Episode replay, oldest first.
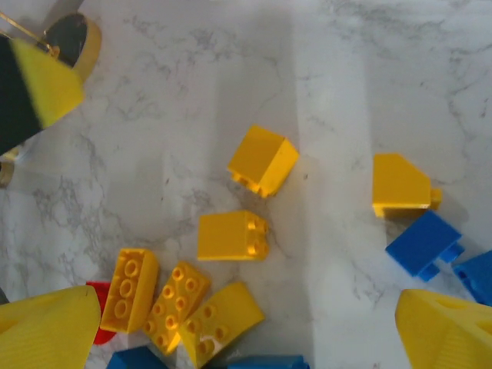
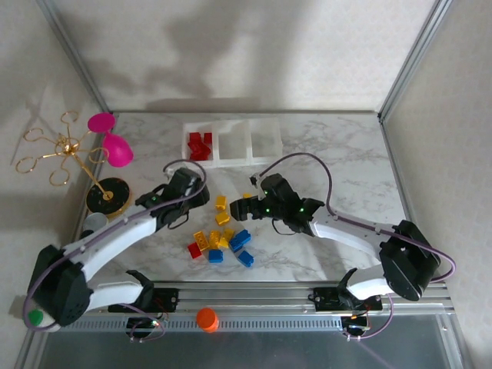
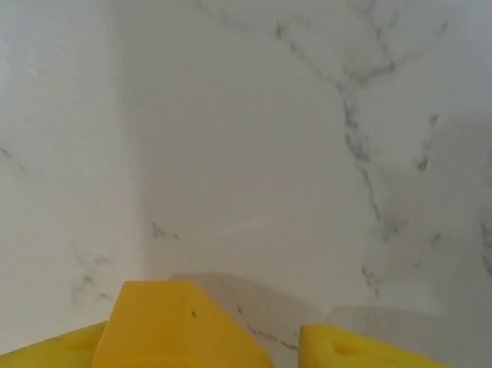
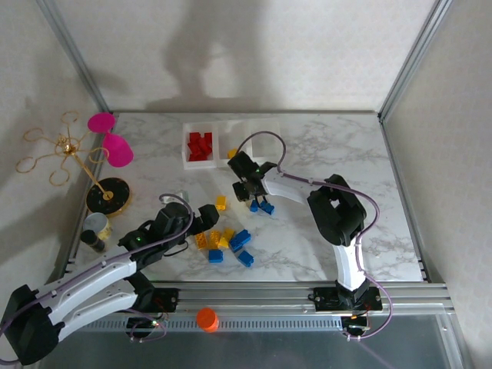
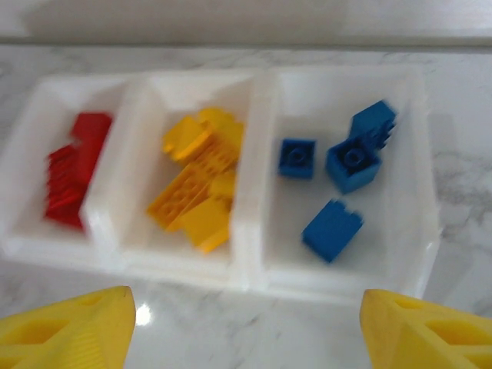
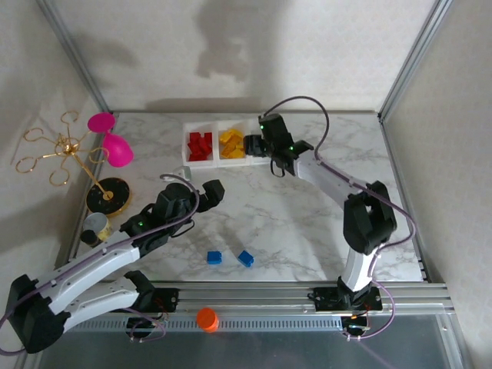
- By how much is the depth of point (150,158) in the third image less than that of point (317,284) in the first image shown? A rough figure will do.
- 9 cm
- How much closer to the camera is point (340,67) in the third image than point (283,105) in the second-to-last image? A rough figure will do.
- 17 cm
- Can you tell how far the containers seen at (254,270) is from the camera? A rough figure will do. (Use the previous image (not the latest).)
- 22 cm
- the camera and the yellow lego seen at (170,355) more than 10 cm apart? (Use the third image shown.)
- no
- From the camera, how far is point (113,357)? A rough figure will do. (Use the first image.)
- 22 cm
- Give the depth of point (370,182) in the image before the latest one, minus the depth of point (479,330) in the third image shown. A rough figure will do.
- 17 cm
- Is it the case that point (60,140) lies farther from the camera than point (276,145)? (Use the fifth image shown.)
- yes
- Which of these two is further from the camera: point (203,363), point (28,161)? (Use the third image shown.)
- point (28,161)
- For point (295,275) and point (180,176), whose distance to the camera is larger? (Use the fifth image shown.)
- point (180,176)
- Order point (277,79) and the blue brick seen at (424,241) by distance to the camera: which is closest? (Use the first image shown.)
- the blue brick seen at (424,241)
